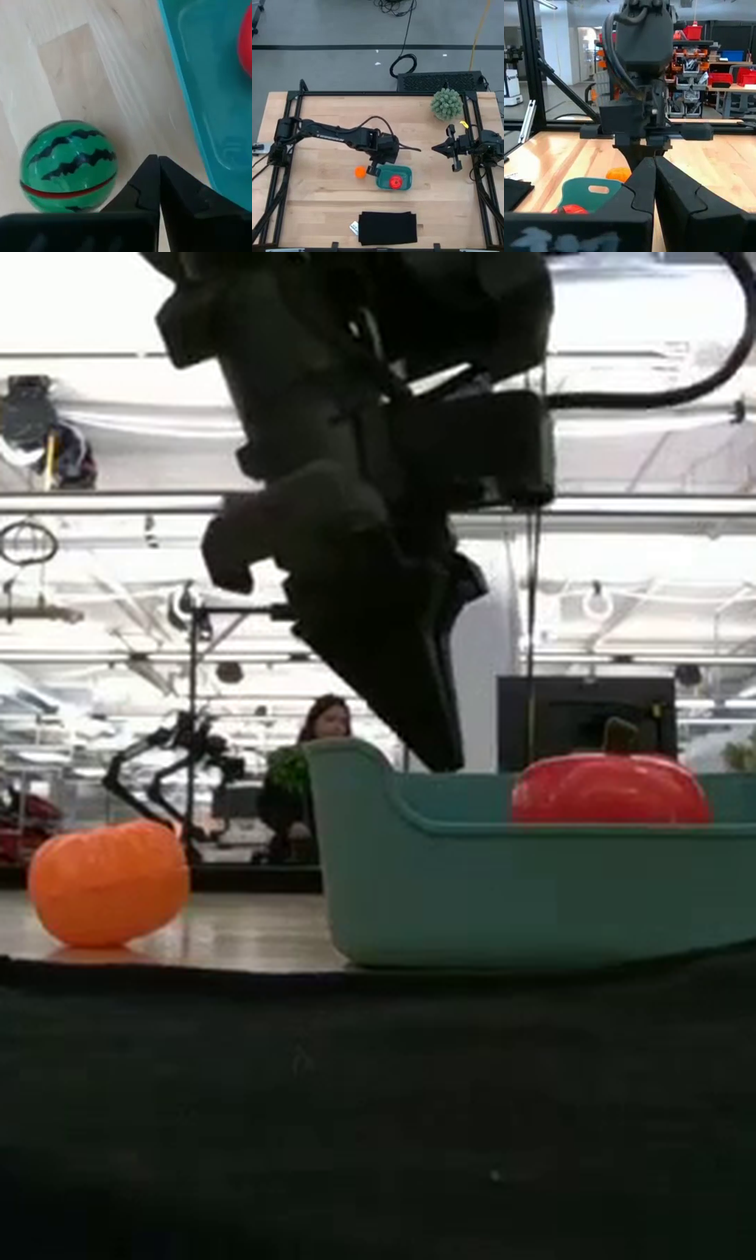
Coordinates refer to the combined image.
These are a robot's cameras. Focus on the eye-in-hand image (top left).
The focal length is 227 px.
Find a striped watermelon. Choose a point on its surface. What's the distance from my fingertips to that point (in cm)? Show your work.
Where the fingertips would meet: pixel (160, 167), depth ≈ 11.0 cm
Striped watermelon: pixel (69, 174), depth ≈ 12.2 cm
Forward = object depth - fingertip depth = 12.2 - 11.0 = 1.2 cm
Right of the fingertips ≈ -4.8 cm
Down from the fingertips ≈ 0.6 cm
Total distance = √(forward² + right² + down²) = √(1.2² + (-4.8)² + 0.6²) = 5.0 cm
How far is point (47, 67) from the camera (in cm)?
18.5
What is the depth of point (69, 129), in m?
0.134
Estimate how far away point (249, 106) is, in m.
0.161
